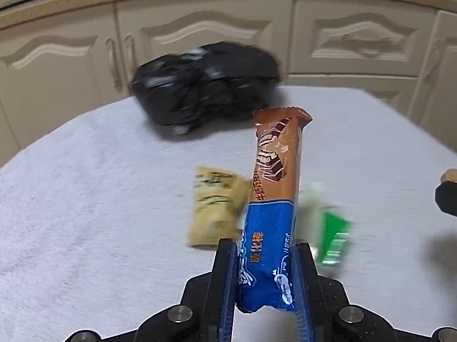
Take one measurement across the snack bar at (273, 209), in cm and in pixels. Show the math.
Actual span ≈ 2.0 cm
Edge pixels: (247, 207), (295, 212)
Span in pixels = √((295 − 247)² + (212 − 207)²) = 48 px
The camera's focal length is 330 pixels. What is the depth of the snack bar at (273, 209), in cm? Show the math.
Depth = focal length × actual span / span in pixels = 330 × 2.0 / 48 = 13.8 cm
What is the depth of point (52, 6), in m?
0.576
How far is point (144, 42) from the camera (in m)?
0.698
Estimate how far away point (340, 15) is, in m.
0.734
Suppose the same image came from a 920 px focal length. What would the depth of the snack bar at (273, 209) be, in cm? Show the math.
Depth = focal length × actual span / span in pixels = 920 × 2.0 / 48 = 38.3 cm
